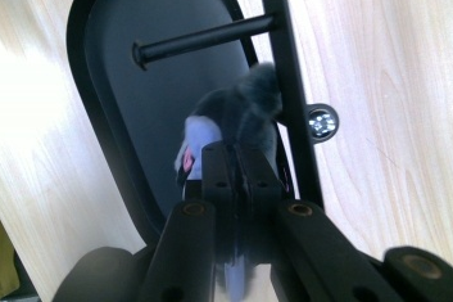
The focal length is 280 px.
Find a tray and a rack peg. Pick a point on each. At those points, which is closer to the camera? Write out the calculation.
Tray: pixel (126, 90), depth ~ 26.6 cm
Rack peg: pixel (203, 39), depth ~ 7.7 cm
Comparison: 7.7 < 26.6
Answer: rack peg
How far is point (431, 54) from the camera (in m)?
0.244
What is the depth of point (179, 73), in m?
0.260
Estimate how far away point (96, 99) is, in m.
0.267
